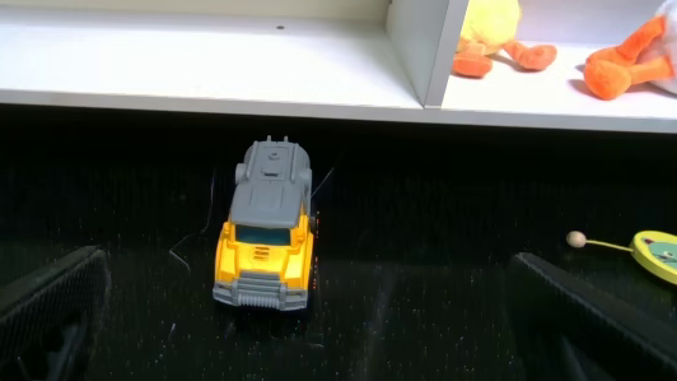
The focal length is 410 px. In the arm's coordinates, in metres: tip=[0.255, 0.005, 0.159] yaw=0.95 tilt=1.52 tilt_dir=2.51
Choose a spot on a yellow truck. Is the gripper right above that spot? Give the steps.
Yellow truck: at (264, 228)
Spot straight below the gripper: below the image
Gap right in the image ≈ -0.013 m
Gap up in the image ≈ 0.122 m
Image right, in the arm's axes = (cos(yaw), sin(yaw)) = (cos(0.95), sin(0.95)) = (0.582, 0.813)
Image up, in the arm's axes = (-sin(yaw), cos(yaw)) = (-0.813, 0.582)
Move = gap right × image right + gap up × image up = -0.013 × (0.582, 0.813) + 0.122 × (-0.813, 0.582) = (-0.107, 0.060) m
Target = tip + move = (0.255, 0.005) + (-0.107, 0.060) = (0.148, 0.065) m
Length of the move = √((-0.107)² + 0.060²) = 0.123 m
Lined up (within 0.02 m)? 0.123 ≥ 0.02, so no
